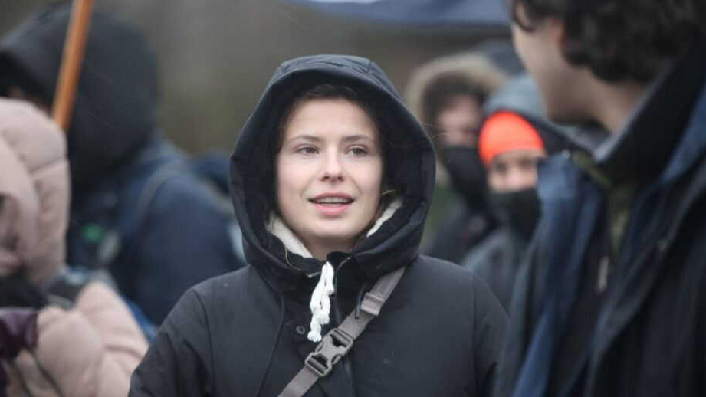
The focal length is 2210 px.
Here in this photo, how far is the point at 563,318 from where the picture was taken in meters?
4.77

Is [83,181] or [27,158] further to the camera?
[83,181]

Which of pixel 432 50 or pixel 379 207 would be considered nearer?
pixel 379 207

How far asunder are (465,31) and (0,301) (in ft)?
65.0

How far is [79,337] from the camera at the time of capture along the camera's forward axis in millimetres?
6083

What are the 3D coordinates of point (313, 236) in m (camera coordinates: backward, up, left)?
(-5.16, -0.09, 0.09)

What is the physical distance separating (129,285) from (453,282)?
310 cm

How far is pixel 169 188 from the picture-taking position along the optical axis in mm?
8236

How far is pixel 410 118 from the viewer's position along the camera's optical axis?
5184mm

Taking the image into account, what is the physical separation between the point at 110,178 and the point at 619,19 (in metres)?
4.96

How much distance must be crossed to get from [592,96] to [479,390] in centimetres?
100

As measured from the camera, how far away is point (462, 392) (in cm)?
501

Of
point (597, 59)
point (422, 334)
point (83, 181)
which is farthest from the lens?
point (83, 181)

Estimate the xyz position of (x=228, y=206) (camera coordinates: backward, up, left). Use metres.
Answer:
(-8.68, -0.03, 0.49)

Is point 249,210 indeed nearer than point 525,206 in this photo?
Yes

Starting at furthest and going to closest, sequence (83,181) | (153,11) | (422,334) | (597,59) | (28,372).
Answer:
(153,11), (83,181), (28,372), (422,334), (597,59)

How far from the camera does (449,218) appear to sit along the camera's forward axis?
1271cm

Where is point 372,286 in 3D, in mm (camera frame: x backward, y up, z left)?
(-5074, -201, -44)

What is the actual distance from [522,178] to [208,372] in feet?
19.0

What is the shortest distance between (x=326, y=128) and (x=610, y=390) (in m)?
1.18

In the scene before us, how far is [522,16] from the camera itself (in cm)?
443

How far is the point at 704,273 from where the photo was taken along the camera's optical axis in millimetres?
3809

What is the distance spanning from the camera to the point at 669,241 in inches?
154
